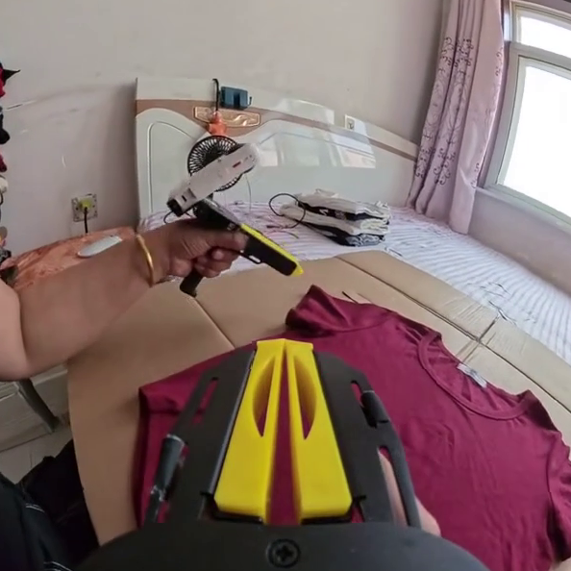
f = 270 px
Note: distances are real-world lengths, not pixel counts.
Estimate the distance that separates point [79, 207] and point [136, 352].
~1067 mm
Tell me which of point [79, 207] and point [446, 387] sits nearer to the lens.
It's point [446, 387].
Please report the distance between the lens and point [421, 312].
Roughly 665 mm.
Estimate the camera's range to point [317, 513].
48 mm from the camera.
